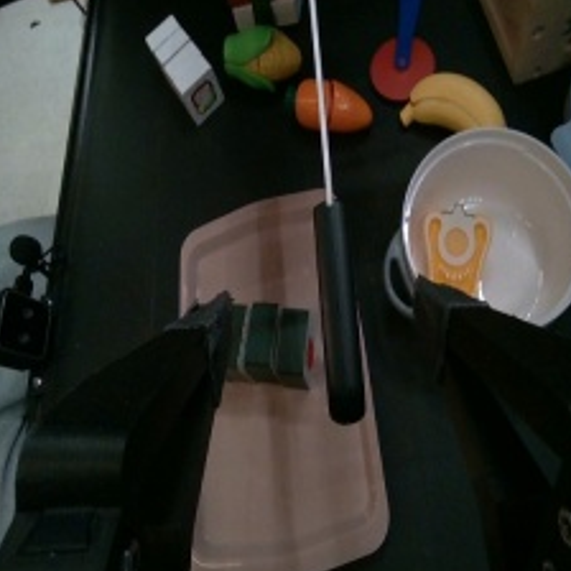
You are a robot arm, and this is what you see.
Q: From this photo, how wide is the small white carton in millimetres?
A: 42
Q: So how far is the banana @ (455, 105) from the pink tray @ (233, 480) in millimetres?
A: 294
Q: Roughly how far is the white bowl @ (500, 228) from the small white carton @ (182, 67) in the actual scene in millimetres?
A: 343
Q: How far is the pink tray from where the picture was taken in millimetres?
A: 310
